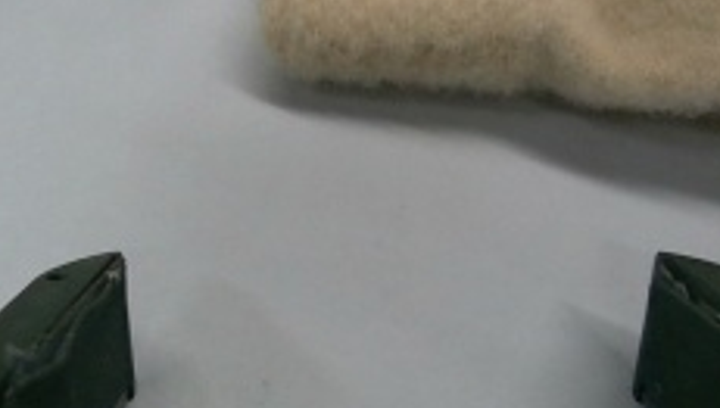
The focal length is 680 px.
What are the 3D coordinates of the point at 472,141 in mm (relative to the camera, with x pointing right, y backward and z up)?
(21, -129, 11)

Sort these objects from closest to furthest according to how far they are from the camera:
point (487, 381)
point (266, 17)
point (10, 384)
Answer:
1. point (10, 384)
2. point (487, 381)
3. point (266, 17)

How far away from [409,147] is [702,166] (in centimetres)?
5.4

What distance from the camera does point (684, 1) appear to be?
11.5cm

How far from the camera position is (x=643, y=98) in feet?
0.376

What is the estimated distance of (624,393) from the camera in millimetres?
104

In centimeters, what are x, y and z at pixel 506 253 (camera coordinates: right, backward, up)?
(2.5, -11.6, -0.9)

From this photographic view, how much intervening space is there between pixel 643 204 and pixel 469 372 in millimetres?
46

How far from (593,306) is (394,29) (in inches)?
2.26

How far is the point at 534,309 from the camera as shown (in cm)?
11.1

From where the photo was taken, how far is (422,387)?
103 millimetres

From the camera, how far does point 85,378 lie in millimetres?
73

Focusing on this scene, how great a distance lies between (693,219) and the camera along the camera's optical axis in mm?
121

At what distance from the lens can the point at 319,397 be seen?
0.334 ft

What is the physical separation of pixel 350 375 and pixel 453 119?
5.4 centimetres

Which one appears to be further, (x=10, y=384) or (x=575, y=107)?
(x=575, y=107)

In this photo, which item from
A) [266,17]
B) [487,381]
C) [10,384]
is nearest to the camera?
[10,384]

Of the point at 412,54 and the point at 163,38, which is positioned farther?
the point at 163,38

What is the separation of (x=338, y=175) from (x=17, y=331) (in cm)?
6.7

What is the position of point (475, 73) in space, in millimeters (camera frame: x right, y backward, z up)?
(20, -121, 23)

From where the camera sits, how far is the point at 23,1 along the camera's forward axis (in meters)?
0.147

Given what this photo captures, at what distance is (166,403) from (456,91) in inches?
3.11
